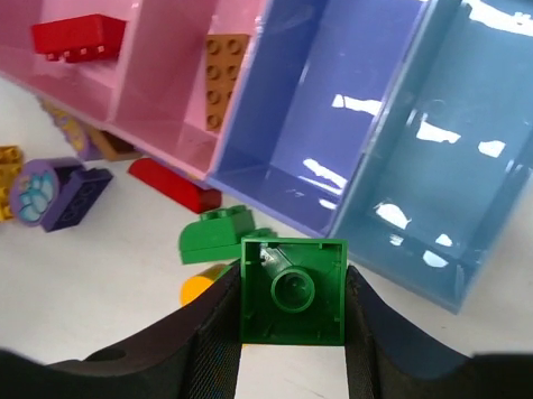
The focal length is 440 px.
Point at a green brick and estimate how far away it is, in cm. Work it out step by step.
Location: (292, 288)
Opposite edges: (291, 343), (294, 239)
Span in pixels = sqrt((294 - 291)^2 + (343 - 239)^2) = 104 px
Actual span: about 3.1 cm
Depth = focal length * actual span / span in pixels = 440 * 3.1 / 104 = 13.1 cm
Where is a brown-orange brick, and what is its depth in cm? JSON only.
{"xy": [223, 81], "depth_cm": 29.2}
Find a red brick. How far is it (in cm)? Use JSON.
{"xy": [77, 36], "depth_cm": 29.9}
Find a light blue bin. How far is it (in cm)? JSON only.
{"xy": [493, 120], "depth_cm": 25.3}
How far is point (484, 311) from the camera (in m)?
0.28
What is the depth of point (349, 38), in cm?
27.1
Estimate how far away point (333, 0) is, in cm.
27.0
